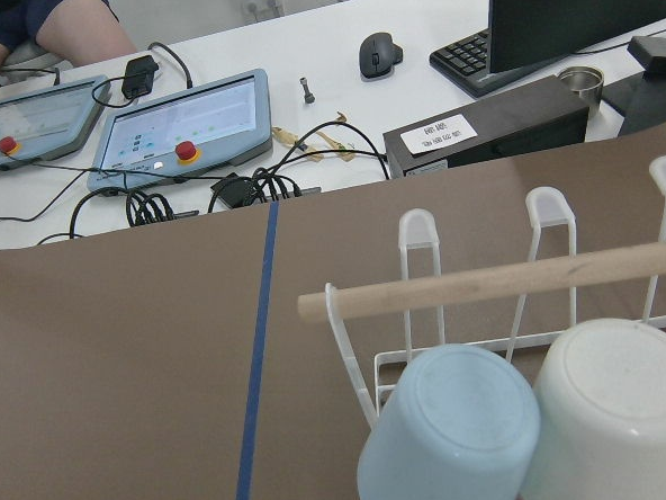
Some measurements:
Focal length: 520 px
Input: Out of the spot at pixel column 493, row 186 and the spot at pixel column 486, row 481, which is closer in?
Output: The spot at pixel column 486, row 481
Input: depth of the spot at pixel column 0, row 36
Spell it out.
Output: One hundred thirty-nine centimetres
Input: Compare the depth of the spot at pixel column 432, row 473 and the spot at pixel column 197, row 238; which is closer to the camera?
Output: The spot at pixel column 432, row 473
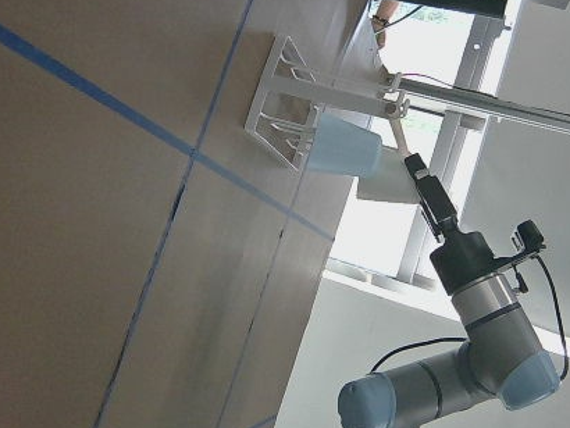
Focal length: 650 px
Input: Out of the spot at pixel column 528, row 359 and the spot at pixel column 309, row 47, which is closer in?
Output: The spot at pixel column 528, row 359
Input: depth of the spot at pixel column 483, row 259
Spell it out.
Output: Eighty-one centimetres
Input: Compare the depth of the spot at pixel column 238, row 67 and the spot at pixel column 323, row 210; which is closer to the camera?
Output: The spot at pixel column 238, row 67
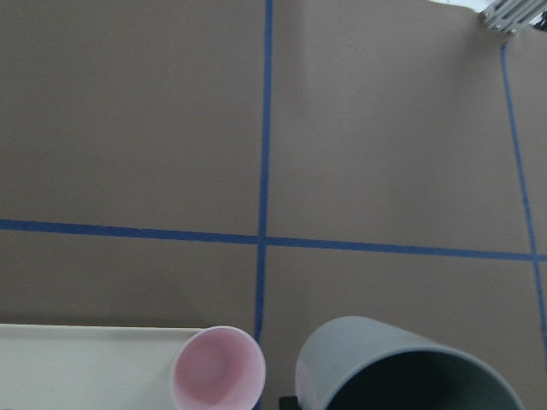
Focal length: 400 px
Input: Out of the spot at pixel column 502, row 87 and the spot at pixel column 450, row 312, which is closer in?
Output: The spot at pixel column 450, row 312
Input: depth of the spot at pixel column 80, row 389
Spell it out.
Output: Thirty-six centimetres
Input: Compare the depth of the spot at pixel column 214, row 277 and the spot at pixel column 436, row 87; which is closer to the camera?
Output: The spot at pixel column 214, row 277
